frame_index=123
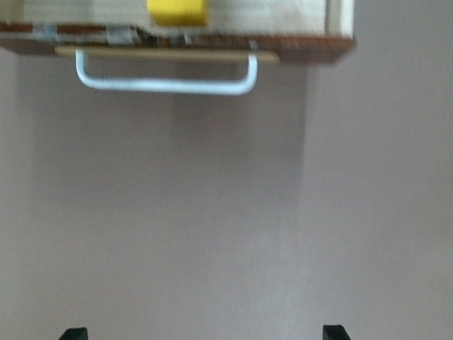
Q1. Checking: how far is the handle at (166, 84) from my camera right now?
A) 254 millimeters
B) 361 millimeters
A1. B

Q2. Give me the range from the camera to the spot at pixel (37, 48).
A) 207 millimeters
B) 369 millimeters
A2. B

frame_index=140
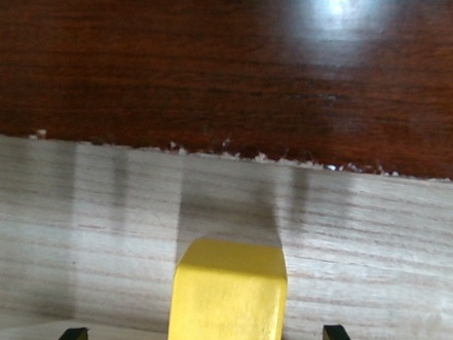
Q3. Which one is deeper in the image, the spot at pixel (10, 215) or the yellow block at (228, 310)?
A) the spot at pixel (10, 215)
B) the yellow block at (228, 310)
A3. A

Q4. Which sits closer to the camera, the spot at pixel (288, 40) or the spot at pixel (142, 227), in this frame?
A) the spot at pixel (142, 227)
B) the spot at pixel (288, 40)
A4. B

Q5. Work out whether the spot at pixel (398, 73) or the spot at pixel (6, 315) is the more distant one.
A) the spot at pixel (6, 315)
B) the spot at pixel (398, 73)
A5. A

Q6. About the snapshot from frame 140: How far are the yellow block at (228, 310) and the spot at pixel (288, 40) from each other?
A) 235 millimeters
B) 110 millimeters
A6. B

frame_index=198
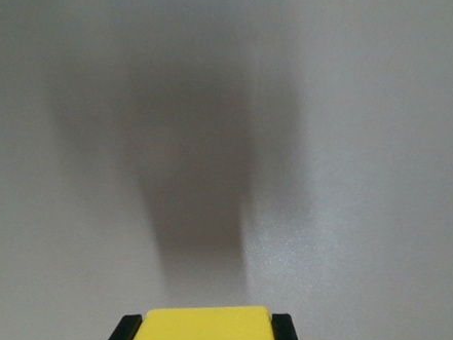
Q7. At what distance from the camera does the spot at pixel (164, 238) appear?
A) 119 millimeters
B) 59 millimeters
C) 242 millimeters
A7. C

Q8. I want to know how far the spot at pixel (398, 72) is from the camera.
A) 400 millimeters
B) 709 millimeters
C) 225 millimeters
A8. C

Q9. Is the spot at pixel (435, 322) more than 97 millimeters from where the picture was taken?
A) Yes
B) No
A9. A

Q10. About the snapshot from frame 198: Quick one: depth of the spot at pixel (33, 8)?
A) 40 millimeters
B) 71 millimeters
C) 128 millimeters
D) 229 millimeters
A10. D

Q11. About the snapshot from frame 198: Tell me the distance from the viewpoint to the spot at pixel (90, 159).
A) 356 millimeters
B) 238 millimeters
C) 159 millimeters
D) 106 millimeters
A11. B

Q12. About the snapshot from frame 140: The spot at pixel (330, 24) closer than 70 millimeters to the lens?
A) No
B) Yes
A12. A

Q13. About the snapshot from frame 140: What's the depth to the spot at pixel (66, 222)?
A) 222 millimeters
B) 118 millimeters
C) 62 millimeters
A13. A

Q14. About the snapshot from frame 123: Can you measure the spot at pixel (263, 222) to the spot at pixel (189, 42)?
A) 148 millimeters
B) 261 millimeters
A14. B

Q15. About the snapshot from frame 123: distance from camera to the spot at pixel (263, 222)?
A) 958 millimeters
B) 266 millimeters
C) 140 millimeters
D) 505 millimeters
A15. D

